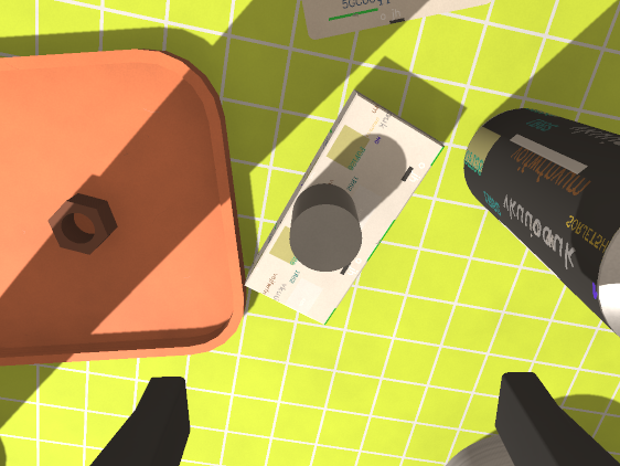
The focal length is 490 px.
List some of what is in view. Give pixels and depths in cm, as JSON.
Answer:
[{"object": "nut", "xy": [73, 232], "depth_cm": 25.4}, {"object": "cylinder", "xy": [324, 228], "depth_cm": 20.6}, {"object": "can", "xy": [586, 214], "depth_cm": 13.7}, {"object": "box", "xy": [375, 187], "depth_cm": 23.2}, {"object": "tray", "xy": [150, 184], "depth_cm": 25.1}]

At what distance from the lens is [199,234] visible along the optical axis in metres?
0.26

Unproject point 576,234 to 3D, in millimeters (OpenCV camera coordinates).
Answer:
(77, 0, 139)

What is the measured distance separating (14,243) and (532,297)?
0.29m

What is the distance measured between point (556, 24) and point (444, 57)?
0.176ft

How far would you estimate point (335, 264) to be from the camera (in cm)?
21.2

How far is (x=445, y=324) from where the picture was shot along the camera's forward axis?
0.929 feet

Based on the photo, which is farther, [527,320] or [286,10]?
[527,320]

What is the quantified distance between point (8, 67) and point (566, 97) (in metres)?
0.26

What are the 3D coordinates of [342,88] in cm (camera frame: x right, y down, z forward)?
(1.6, -7.0, 23.5)

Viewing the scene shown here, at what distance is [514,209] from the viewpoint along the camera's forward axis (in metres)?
0.18

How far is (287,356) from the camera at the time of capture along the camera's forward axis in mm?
292

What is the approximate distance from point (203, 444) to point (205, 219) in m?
0.16

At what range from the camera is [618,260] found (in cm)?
12.3

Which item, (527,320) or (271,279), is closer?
(271,279)

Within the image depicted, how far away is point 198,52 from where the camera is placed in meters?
0.23

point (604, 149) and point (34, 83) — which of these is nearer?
point (604, 149)

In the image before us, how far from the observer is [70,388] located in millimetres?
302
